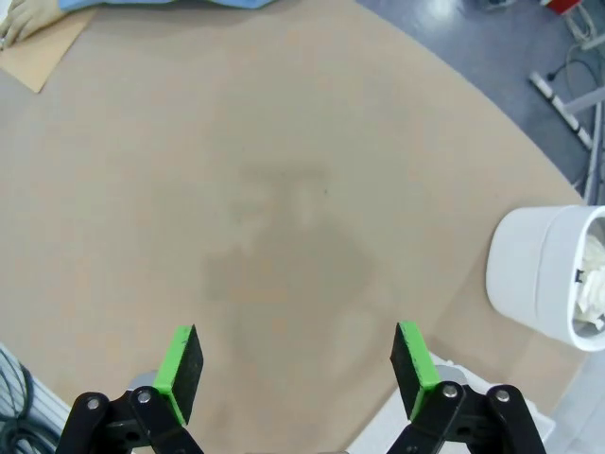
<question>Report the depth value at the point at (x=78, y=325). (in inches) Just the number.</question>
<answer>12.7</answer>
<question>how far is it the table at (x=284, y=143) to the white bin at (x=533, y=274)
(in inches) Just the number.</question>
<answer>10.5</answer>
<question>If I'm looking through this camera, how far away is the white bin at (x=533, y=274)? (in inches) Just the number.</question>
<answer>10.3</answer>
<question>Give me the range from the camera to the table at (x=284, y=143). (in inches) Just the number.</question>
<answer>12.9</answer>
